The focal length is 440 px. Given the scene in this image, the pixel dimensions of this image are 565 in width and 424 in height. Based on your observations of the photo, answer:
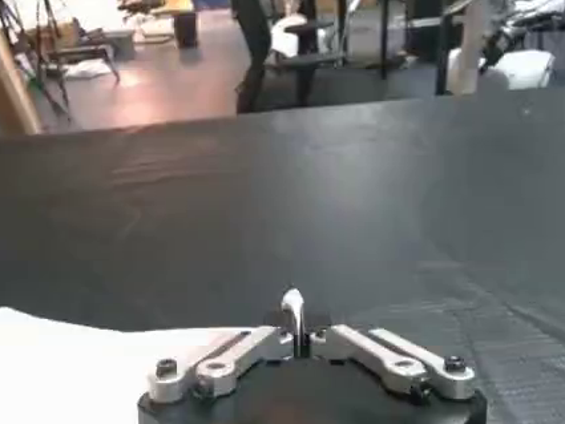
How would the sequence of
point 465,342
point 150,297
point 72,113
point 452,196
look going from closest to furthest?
point 465,342, point 150,297, point 452,196, point 72,113

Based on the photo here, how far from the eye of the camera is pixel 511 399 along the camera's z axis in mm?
182

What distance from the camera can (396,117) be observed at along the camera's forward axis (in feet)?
1.50

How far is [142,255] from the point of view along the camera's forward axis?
292mm

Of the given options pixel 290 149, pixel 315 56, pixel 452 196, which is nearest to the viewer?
pixel 452 196

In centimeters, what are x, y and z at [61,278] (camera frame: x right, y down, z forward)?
(-14.4, 4.3, 27.8)

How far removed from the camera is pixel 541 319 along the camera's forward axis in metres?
0.22

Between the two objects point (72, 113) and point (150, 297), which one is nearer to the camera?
point (150, 297)

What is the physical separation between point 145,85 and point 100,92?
0.40 meters

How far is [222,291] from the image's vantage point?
25.4 centimetres

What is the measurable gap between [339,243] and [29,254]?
0.22 metres

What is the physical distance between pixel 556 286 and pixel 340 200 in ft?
0.49

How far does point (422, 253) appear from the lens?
0.27 meters

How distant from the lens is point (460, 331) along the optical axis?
0.21 meters

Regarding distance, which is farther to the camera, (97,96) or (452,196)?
(97,96)

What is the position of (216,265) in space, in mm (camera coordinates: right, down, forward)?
(-42, 34, 276)

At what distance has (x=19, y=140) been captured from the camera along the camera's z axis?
518mm

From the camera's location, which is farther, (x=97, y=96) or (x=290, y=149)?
(x=97, y=96)

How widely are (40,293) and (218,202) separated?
0.455 ft

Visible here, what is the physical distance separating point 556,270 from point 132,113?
333.3 cm

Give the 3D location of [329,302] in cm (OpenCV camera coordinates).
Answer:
(2.5, 5.0, 23.9)

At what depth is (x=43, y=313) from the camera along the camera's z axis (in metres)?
0.25

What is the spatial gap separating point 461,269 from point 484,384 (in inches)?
3.07
